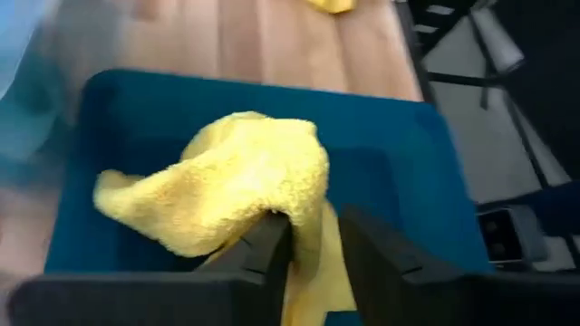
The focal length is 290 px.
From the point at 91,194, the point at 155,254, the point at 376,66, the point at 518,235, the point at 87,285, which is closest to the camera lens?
the point at 87,285

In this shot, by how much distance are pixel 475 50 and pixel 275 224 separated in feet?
7.56

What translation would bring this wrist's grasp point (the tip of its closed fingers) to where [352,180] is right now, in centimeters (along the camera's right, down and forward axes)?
(4.5, -0.5, 15.9)

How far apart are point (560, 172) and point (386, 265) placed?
79.86 inches

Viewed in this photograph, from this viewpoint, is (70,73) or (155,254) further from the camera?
(70,73)

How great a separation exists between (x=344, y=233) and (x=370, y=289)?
0.073 ft

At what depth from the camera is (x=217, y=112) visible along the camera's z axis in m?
0.22

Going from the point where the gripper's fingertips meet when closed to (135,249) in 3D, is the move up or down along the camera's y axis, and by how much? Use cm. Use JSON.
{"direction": "down", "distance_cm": 3.8}

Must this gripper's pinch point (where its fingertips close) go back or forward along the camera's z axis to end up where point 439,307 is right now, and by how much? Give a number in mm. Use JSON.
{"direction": "back", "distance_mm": 61}

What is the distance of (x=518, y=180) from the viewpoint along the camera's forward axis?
1521 mm

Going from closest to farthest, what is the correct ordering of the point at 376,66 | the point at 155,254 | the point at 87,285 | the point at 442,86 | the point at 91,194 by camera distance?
the point at 87,285 < the point at 91,194 < the point at 155,254 < the point at 376,66 < the point at 442,86

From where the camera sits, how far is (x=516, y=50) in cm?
181.2

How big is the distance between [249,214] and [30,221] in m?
0.18

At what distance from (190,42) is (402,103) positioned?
20.1cm

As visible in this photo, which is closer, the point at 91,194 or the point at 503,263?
the point at 91,194

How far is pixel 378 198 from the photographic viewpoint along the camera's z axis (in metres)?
0.27

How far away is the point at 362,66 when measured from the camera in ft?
1.08

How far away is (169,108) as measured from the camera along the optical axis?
207 millimetres

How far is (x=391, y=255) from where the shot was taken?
0.218 feet

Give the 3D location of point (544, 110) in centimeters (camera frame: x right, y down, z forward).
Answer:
(140.4, -31.0, 161.5)

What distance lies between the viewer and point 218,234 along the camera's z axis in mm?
106

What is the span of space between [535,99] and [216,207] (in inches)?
84.41

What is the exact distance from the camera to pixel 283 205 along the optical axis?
3.55 inches

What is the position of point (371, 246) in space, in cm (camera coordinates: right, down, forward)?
(2.0, 2.1, 7.5)

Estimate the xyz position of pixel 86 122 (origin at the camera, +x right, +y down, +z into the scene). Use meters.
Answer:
(-0.119, -0.025, 0.169)

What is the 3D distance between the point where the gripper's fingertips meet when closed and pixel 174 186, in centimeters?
5.6

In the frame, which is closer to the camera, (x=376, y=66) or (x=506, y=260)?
(x=506, y=260)
